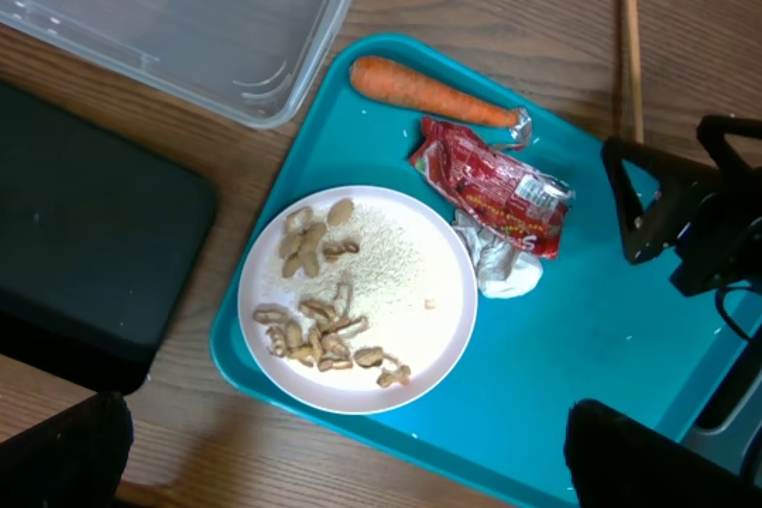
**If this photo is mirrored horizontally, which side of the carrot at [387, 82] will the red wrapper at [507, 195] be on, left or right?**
Left.

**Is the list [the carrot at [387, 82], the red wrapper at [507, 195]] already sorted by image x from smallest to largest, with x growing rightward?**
Yes.

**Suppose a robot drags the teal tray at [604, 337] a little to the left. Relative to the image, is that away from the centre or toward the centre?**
Toward the centre.

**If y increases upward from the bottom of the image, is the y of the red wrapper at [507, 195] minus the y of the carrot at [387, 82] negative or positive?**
Negative.

